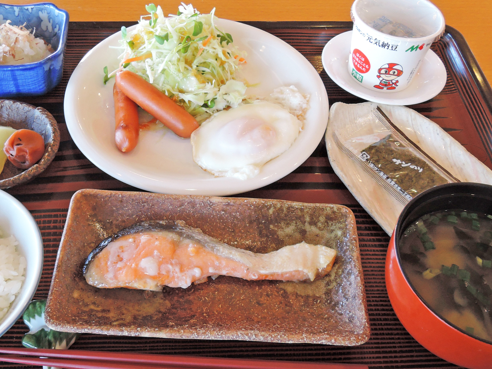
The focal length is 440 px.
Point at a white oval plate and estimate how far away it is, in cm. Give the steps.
Pixel: (175, 151)
Opposite edges: (71, 135), (327, 101)
Size in the image = sqrt((327 - 71)**2 + (135 - 101)**2) = 258 px
True size ~ 21.0 cm
Distance from the camera = focal length * true size / size in the image = 440 * 21.0 / 258 = 35.8 cm
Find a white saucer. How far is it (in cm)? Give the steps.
Pixel: (405, 96)
Opposite edges: (321, 62), (441, 89)
Size in the image = sqrt((441 - 321)**2 + (89 - 62)**2) = 123 px
True size ~ 10.8 cm
Distance from the camera = focal length * true size / size in the image = 440 * 10.8 / 123 = 38.6 cm
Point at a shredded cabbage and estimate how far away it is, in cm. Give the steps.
Pixel: (186, 60)
Opposite edges: (122, 28), (244, 97)
Size in the image = sqrt((244 - 122)**2 + (97 - 28)**2) = 140 px
True size ~ 12.4 cm
Distance from the camera = focal length * true size / size in the image = 440 * 12.4 / 140 = 39.0 cm
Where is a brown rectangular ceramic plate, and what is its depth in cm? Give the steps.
Pixel: (223, 293)
Opposite edges: (55, 266), (361, 279)
Size in the image = sqrt((361 - 55)**2 + (279 - 266)**2) = 306 px
True size ~ 19.0 cm
Distance from the camera = focal length * true size / size in the image = 440 * 19.0 / 306 = 27.3 cm
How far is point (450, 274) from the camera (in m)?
0.249
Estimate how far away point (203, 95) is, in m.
0.377
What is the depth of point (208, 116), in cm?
38.1
